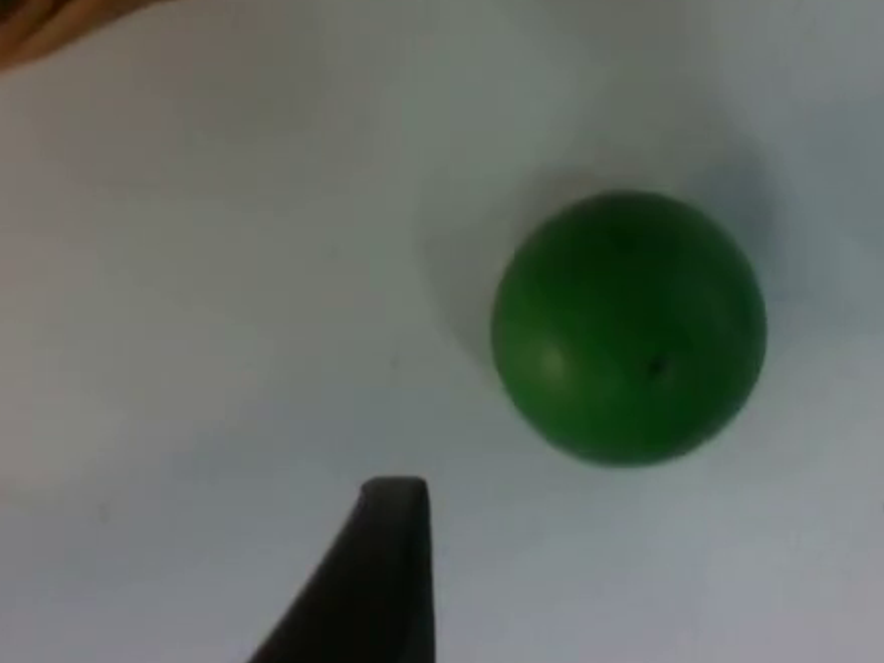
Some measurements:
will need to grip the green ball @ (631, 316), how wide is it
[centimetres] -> Around 4.2 cm, I'd say.
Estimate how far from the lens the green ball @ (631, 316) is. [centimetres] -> The camera is 18.2 cm from the green ball @ (631, 316).
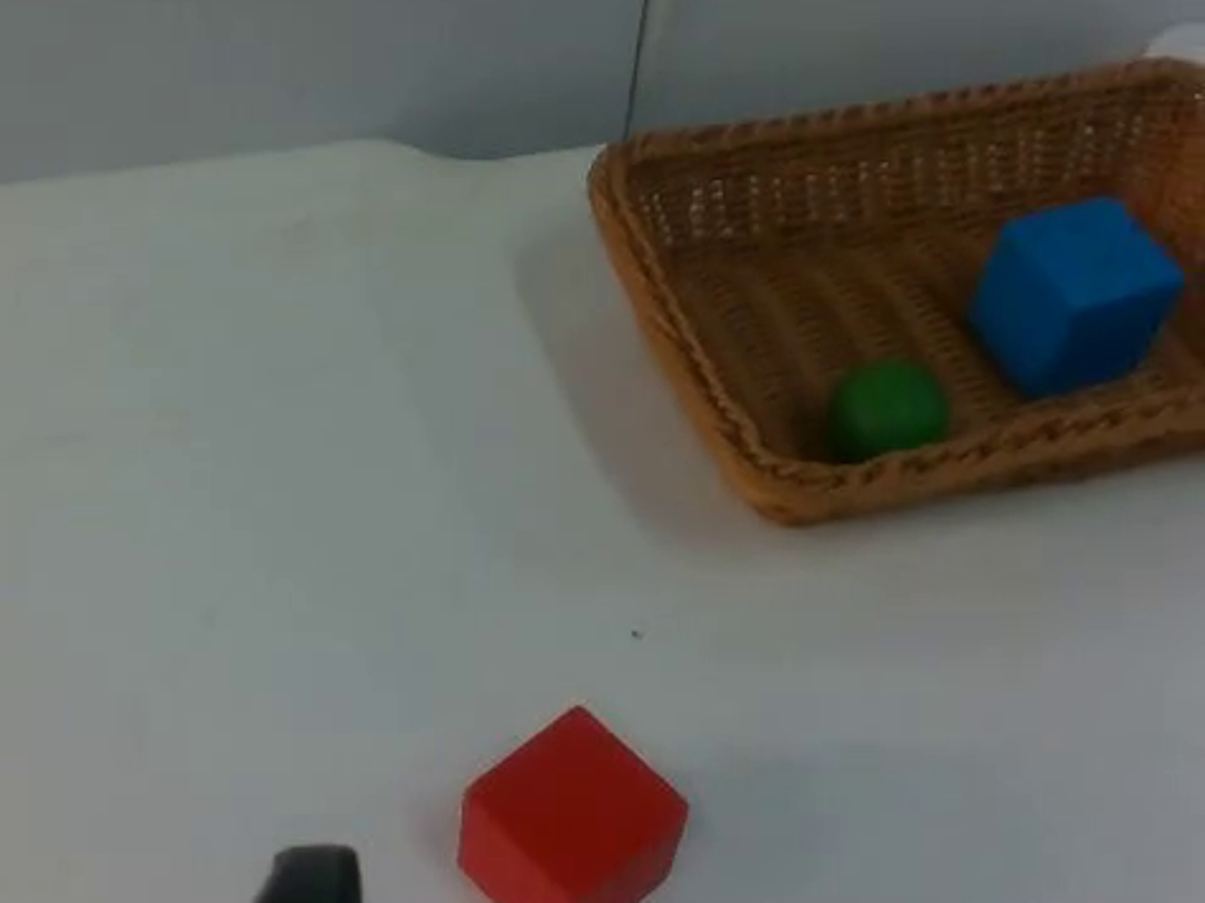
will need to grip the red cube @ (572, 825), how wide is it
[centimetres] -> Around 6.2 cm, I'd say.
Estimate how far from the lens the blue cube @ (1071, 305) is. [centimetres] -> The camera is 57.7 cm from the blue cube @ (1071, 305).
